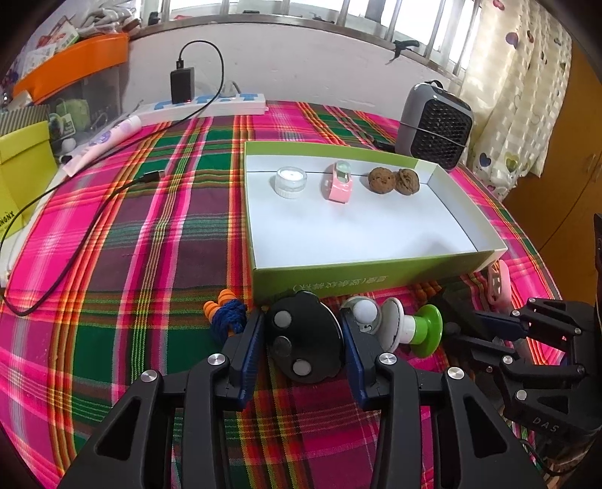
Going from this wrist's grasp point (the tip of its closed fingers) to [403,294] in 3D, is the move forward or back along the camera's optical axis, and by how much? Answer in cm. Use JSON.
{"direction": "forward", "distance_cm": 2.3}

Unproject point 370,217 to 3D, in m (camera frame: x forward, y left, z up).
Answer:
(0.202, -0.063, 0.035)

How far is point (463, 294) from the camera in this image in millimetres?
162

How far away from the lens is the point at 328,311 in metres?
0.103

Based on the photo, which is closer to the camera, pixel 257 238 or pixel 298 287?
pixel 298 287

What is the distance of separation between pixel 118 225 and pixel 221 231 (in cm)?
9.9

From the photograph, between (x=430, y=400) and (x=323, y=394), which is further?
(x=323, y=394)

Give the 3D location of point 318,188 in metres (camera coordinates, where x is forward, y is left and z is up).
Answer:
(0.215, -0.017, 0.064)

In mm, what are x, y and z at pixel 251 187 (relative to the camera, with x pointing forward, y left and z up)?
(201, 45, 62)

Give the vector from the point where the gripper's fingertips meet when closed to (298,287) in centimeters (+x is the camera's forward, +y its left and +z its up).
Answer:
(-0.7, 0.1, 1.8)

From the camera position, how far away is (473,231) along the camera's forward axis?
0.207m

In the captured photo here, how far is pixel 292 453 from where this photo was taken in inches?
3.31

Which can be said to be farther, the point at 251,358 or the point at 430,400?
the point at 251,358

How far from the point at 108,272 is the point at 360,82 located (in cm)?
64.9

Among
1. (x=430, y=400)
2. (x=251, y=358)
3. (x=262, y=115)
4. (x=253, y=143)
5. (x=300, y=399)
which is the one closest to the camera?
(x=430, y=400)

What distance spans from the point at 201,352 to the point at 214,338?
0.011 metres

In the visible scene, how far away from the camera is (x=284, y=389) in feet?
0.348

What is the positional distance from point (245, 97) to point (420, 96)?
0.293 meters

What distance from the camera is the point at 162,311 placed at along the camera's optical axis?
12.0cm

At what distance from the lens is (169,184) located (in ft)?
0.632

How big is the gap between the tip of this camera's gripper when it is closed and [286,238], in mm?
62

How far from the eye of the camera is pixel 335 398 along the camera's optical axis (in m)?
0.106

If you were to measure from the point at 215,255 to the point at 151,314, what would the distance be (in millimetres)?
59

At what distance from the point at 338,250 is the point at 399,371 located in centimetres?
11.0

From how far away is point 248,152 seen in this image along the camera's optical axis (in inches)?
7.84

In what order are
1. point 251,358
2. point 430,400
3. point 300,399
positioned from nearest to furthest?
point 430,400 → point 251,358 → point 300,399

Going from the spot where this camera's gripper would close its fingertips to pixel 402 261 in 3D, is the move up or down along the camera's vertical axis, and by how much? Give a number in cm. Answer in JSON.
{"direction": "up", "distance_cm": 3.1}
